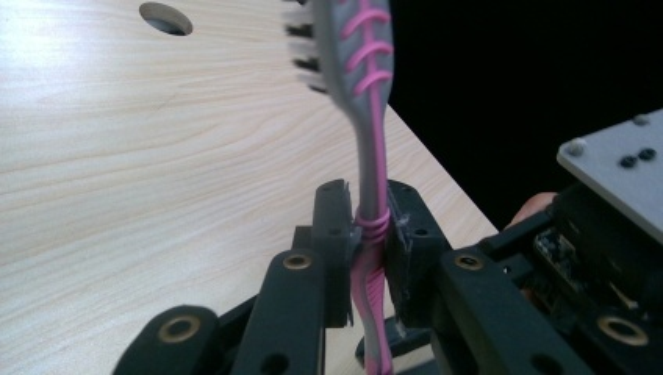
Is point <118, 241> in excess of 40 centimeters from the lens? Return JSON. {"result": false}
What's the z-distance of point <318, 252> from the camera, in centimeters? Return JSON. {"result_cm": 7.8}
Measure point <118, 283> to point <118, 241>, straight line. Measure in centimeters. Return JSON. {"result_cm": 2.6}
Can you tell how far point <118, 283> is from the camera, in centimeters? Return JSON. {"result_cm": 18.6}
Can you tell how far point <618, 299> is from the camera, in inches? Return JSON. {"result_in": 5.3}
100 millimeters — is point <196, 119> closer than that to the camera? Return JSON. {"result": false}
